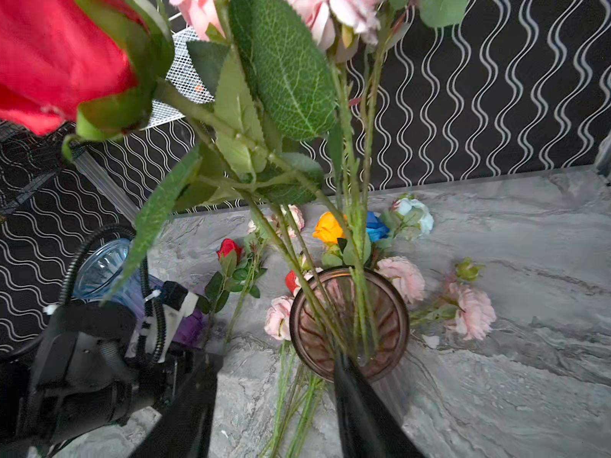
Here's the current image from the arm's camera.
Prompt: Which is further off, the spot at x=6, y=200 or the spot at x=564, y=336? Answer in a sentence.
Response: The spot at x=6, y=200 is further.

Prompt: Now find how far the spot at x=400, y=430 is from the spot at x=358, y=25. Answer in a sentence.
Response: I'd say 15.0 centimetres.

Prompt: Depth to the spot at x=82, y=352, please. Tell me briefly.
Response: Maybe 20.7 centimetres.

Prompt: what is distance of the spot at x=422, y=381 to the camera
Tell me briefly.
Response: 36.7 centimetres from the camera.

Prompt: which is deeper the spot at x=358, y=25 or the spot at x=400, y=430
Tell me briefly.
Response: Looks like the spot at x=358, y=25.

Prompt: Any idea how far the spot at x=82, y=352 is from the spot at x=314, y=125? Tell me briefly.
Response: approx 26.4 centimetres

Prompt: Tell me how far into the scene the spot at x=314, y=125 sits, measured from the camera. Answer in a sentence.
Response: I'd estimate 13.4 centimetres.

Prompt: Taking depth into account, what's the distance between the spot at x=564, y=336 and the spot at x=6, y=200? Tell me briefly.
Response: About 106.2 centimetres apart.

